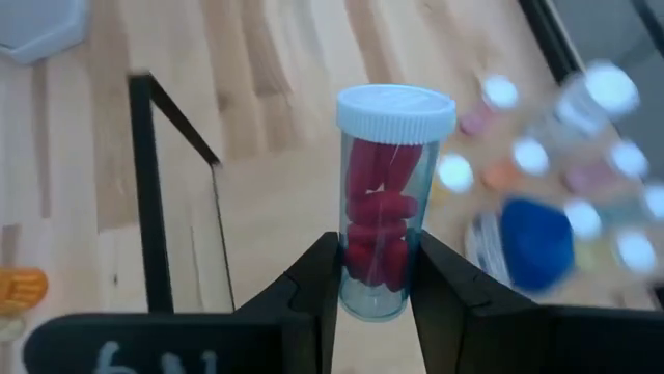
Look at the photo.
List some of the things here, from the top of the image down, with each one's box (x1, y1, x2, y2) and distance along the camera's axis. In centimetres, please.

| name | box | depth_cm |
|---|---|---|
| white plastic container | [525, 61, 640, 155] | 25.7 |
| black rectangular frame | [128, 73, 236, 314] | 17.9 |
| small white-capped bottle | [459, 75, 519, 136] | 27.8 |
| white plastic container | [563, 141, 648, 195] | 26.8 |
| orange plastic object | [481, 158, 524, 192] | 29.6 |
| blue plastic object | [500, 197, 574, 292] | 21.6 |
| small white-capped bottle | [575, 230, 660, 277] | 24.7 |
| orange plastic object | [0, 267, 48, 316] | 29.9 |

